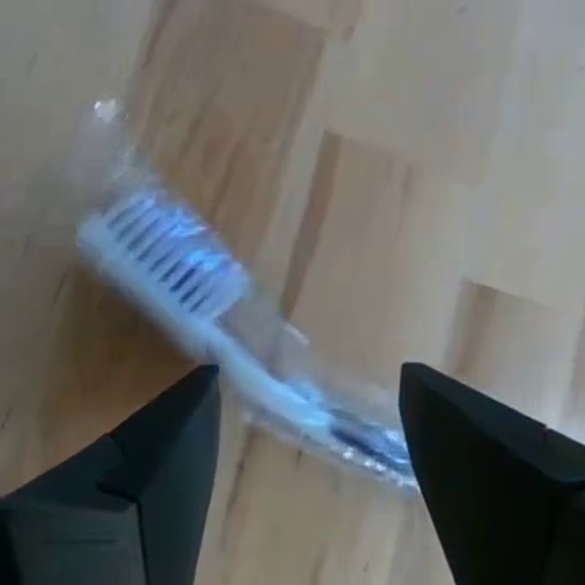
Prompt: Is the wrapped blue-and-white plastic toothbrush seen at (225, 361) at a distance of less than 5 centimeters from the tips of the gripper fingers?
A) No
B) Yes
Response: B

